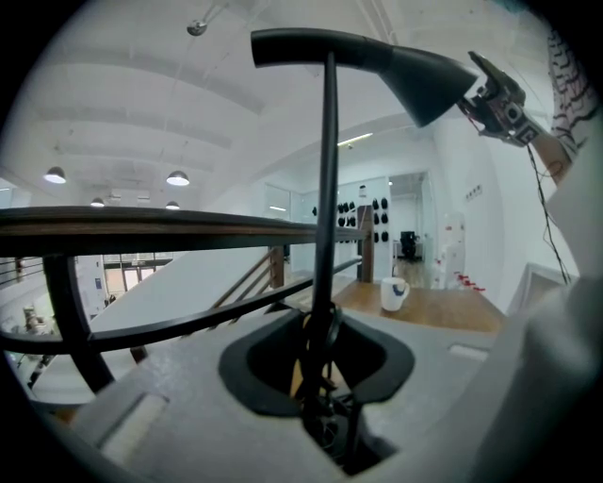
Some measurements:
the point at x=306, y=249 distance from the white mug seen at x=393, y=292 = 4.37 m
